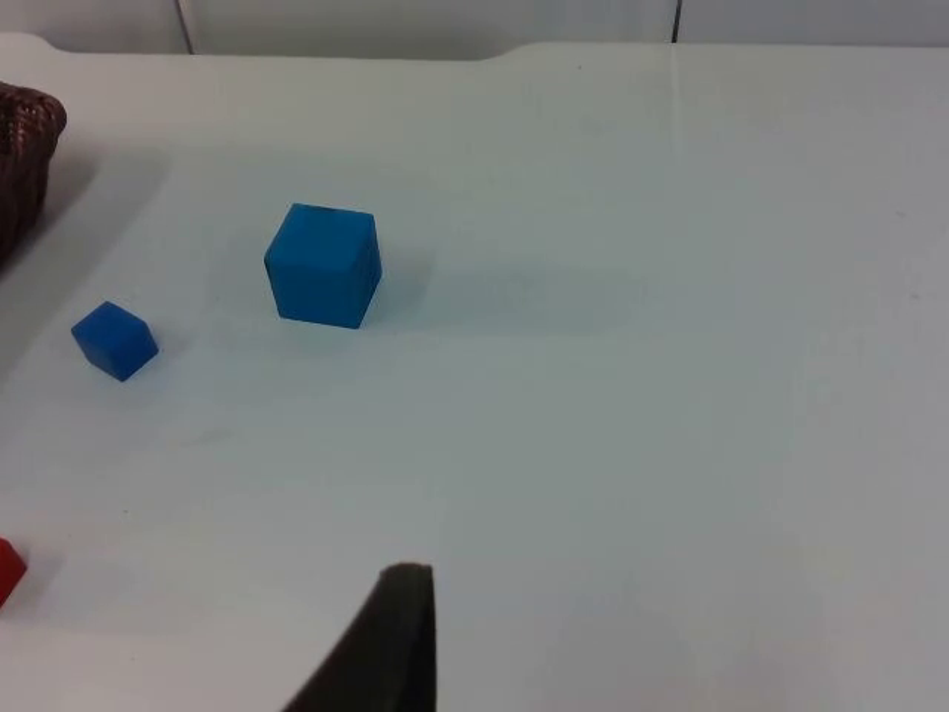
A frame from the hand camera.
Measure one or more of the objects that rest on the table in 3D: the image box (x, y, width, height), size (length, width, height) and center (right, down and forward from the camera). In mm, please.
1. blue cube: [71, 301, 88, 80], [32, 31, 29], [-201, -5, 511] mm
2. blue cube: [264, 203, 117, 126], [52, 48, 51], [-85, -49, 531] mm

